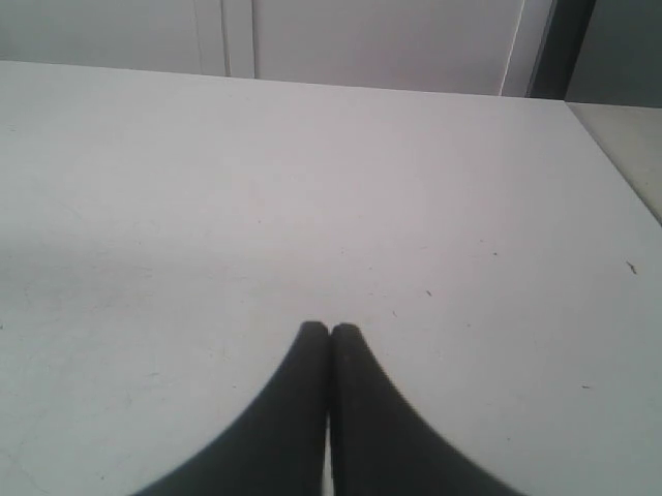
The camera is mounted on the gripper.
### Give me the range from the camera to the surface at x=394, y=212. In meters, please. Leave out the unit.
0.464

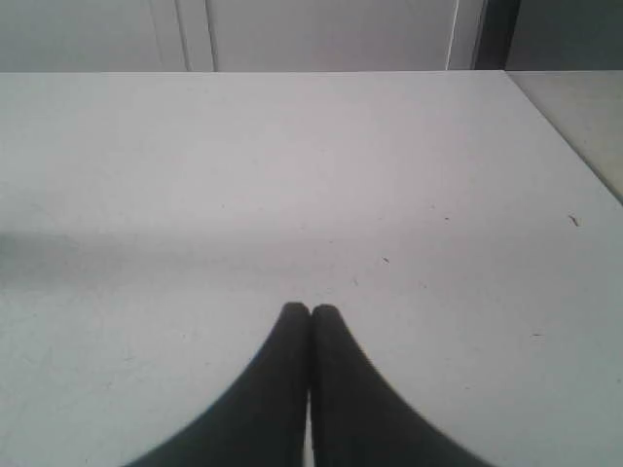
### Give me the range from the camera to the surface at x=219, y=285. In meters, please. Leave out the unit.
0.357

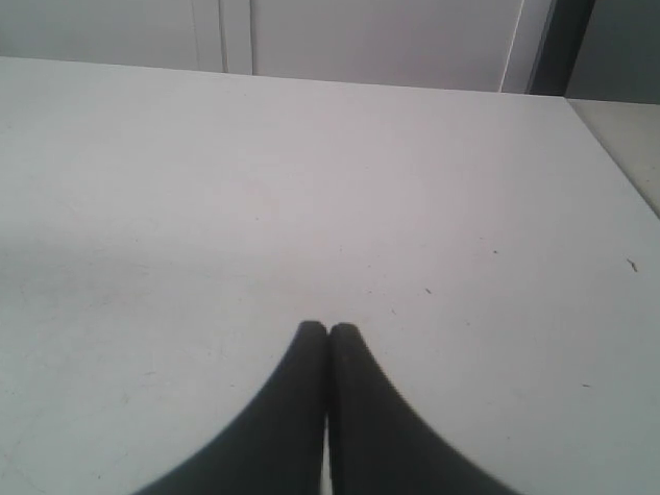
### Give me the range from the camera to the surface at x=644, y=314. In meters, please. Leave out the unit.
0.374

